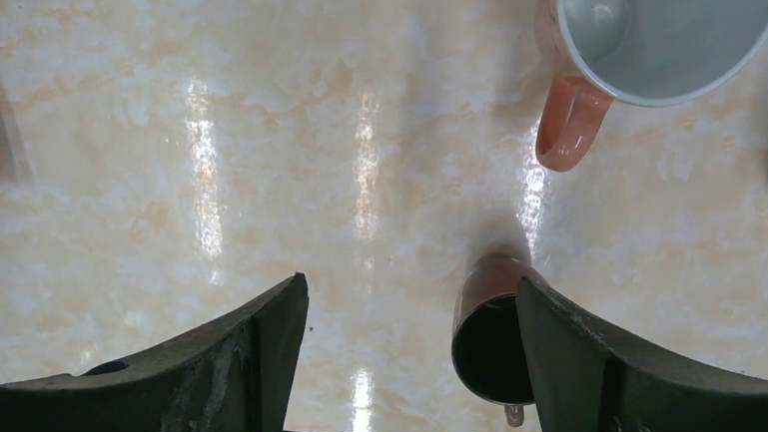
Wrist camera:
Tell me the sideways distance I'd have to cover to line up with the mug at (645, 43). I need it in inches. Right by 4.8 in.
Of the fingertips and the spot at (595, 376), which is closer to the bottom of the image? The spot at (595, 376).
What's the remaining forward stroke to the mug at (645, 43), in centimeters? Roughly 13.8 cm.
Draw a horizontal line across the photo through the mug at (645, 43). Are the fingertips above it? No.
